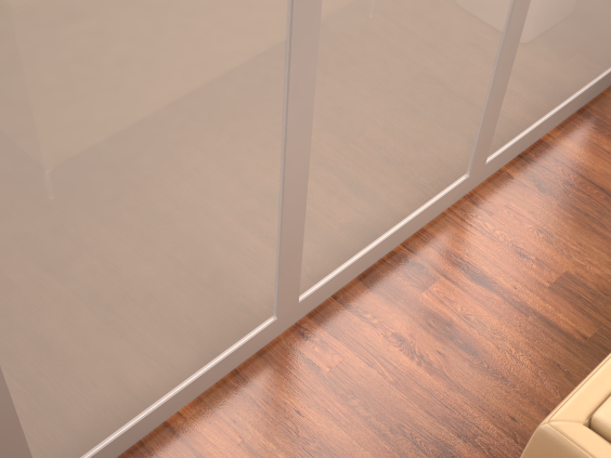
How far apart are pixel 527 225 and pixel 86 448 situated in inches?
74.3

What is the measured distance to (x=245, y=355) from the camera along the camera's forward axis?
10.3 ft

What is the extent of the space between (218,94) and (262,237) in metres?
0.61

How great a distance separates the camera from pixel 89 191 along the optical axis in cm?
215

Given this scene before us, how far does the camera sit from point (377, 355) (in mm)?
3221

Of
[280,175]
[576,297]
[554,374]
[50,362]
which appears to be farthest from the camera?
[576,297]

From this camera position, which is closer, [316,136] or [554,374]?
[316,136]

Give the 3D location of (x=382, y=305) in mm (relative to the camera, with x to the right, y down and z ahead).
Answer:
(274, 270, 3373)

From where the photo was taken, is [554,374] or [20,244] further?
[554,374]

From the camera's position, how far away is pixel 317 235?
3051 millimetres

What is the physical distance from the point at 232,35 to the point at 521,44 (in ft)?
4.87

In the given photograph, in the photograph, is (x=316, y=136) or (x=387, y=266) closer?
(x=316, y=136)

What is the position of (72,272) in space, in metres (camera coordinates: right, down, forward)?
(-0.54, 0.10, 2.25)

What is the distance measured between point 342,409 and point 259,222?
28.4 inches

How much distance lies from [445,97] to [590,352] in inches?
39.8

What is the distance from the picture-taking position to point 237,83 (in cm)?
233

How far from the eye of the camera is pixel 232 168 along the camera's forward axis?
2501mm

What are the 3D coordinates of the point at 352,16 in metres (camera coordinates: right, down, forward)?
(0.12, -0.53, 2.53)

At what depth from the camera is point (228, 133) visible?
94.8 inches

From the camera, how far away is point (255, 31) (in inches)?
89.5

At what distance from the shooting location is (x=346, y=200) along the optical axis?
3060mm

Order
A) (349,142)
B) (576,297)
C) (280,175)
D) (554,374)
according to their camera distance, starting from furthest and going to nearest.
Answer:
(576,297) → (554,374) → (349,142) → (280,175)

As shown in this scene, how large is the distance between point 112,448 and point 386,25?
1442 millimetres
